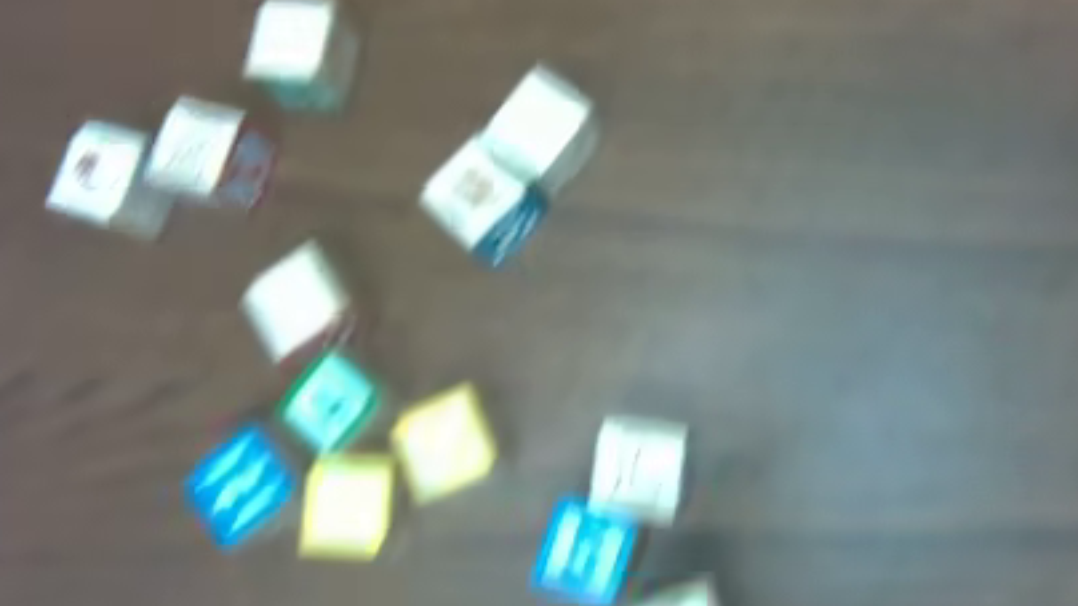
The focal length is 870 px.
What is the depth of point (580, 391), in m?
0.34
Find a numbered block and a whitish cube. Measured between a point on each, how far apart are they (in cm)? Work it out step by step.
Numbered block: pixel (212, 158), depth ≈ 33.4 cm
Whitish cube: pixel (543, 129), depth ≈ 32.3 cm
Difference across the image ≈ 13.0 cm
Depth difference = 33.4 − 32.3 = 1.1 cm
Distance = √(difference across the image² + depth difference²) = √(13.0² + 1.1²) = 13.0 cm
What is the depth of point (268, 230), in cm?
36.0
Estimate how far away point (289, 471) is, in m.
0.32
